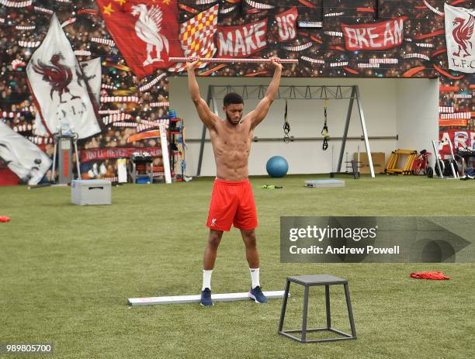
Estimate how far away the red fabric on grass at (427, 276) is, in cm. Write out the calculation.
Opposite edges: (409, 276), (449, 276)
Physical size ≈ 36.2 cm
Size in the image = 449 - 409 = 40 px
Focal length ≈ 790 px
Depth = focal length * physical size / size in the image = 790 * 36.2 / 40 = 715.0 cm
